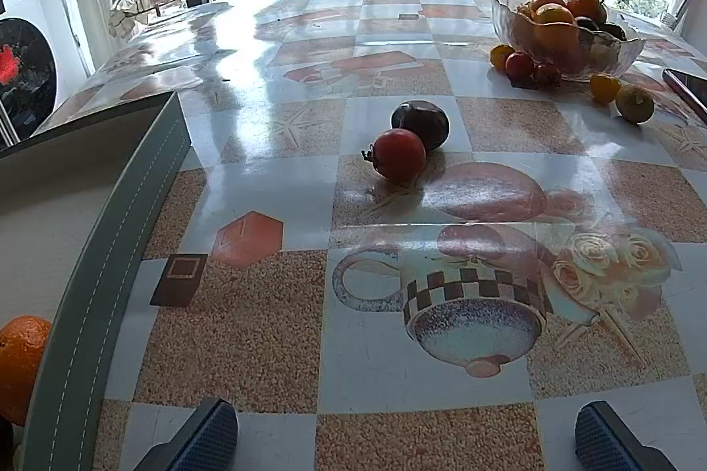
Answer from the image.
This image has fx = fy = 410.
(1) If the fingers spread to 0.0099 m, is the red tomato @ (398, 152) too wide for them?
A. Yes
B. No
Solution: A. Yes
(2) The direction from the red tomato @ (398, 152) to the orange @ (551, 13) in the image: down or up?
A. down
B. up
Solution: B. up
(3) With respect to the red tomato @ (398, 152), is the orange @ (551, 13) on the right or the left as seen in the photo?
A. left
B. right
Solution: B. right
